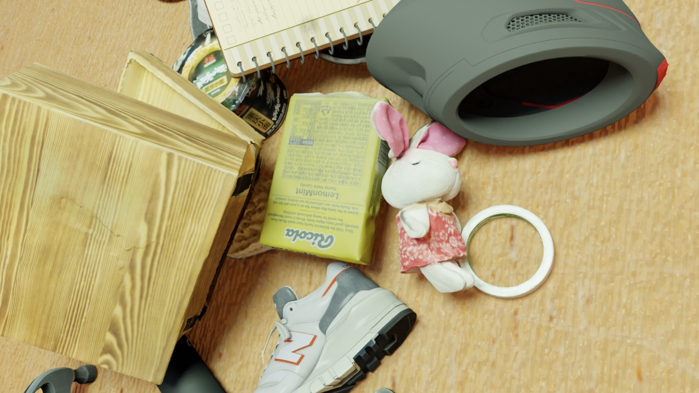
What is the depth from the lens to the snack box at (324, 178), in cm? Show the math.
Edge pixels: (347, 92), (315, 256)
True span across the view ≈ 18.3 cm
Span in pixels = sqrt((347 - 315)^2 + (256 - 92)^2) = 167 px
Focal length ≈ 570 px
Distance from the camera = focal length * true span / span in pixels = 570 * 18.3 / 167 = 62.5 cm
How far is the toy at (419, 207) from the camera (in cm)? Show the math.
Edge pixels: (378, 102), (470, 287)
True span across the view ≈ 21.1 cm
Span in pixels = sqrt((470 - 378)^2 + (287 - 102)^2) = 207 px
Distance from the camera = focal length * true span / span in pixels = 570 * 21.1 / 207 = 58.1 cm
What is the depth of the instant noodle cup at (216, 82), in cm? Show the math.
Edge pixels: (187, 47), (284, 119)
True span across the view ≈ 15.8 cm
Span in pixels = sqrt((284 - 187)^2 + (119 - 47)^2) = 121 px
Distance from the camera = focal length * true span / span in pixels = 570 * 15.8 / 121 = 74.4 cm
